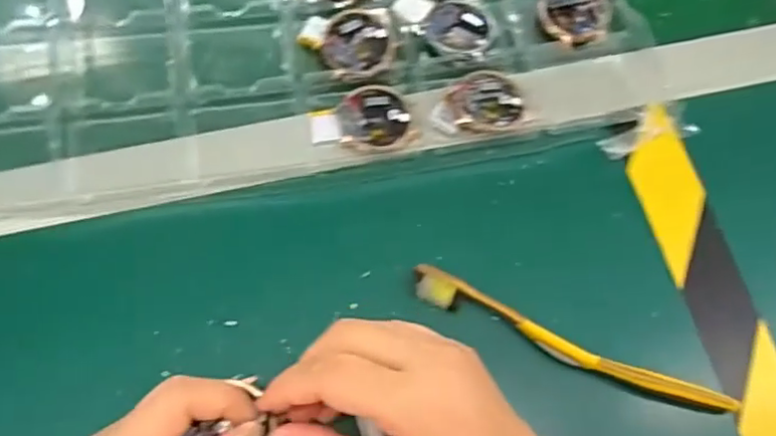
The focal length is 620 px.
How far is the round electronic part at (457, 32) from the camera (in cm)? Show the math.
Edges: (423, 29), (492, 29)
Physical size across the line of sight ≈ 4.5 cm
Size in the image = 492 - 423 = 69 px
Depth = focal length × physical size / size in the image = 620 × 4.5 / 69 = 40.4 cm
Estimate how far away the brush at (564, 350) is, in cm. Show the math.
Edges: (412, 273), (735, 414)
Physical size across the line of sight ≈ 19.1 cm
Size in the image = √((735 - 412)² + (414 - 273)²) = 352 px
Depth = focal length × physical size / size in the image = 620 × 19.1 / 352 = 33.6 cm
